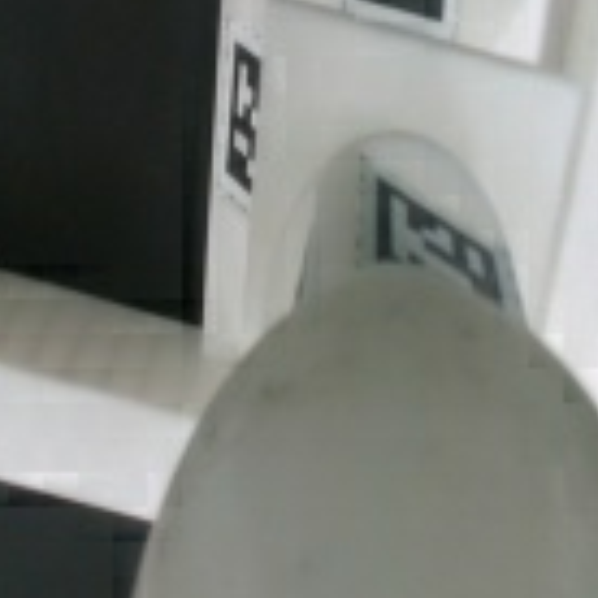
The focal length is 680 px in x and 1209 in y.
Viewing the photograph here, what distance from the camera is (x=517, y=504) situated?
0.236 ft

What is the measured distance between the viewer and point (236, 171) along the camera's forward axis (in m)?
0.194

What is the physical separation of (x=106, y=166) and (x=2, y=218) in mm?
34

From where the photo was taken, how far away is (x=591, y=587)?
7.1 centimetres

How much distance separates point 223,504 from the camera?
7.4 cm

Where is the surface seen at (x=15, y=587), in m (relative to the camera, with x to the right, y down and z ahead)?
(-0.097, 0.056, 0.233)

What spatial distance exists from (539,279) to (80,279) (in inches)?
5.28

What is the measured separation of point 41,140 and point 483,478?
161 millimetres

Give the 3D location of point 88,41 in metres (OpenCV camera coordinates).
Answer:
(-0.058, -0.040, 0.191)

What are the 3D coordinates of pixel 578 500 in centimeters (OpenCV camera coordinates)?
(3.0, 1.2, 7.3)

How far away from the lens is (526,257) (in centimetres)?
13.8

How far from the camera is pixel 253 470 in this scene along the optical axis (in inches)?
2.95

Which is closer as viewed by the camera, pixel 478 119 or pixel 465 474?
pixel 465 474

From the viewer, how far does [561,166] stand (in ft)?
0.438

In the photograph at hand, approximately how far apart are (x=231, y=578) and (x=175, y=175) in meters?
0.136

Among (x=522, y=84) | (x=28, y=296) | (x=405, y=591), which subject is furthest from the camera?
(x=28, y=296)

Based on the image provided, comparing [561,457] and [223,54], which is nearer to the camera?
[561,457]

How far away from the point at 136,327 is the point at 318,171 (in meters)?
0.087

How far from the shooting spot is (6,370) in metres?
0.184

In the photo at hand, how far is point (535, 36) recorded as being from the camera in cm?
18.0

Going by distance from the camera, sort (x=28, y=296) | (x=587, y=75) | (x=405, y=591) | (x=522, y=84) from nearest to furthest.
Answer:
(x=405, y=591), (x=522, y=84), (x=587, y=75), (x=28, y=296)

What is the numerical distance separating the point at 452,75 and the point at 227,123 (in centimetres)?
7.8

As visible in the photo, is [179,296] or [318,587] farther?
[179,296]
